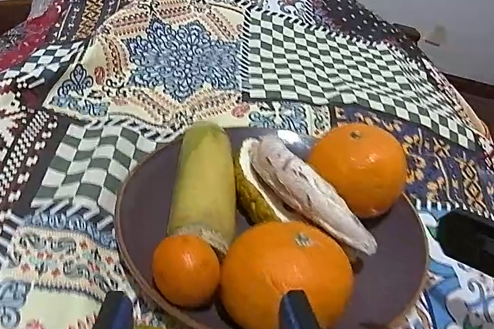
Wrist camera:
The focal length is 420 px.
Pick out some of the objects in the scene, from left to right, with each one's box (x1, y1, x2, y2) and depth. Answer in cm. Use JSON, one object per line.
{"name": "orange fruit", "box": [152, 234, 221, 308], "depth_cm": 18.3}
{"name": "yellow-green cylindrical vegetable", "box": [167, 122, 236, 255], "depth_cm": 22.4}
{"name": "peeled white banana", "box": [250, 135, 377, 256], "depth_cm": 22.3}
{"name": "orange fruit", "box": [307, 123, 407, 218], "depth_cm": 24.2}

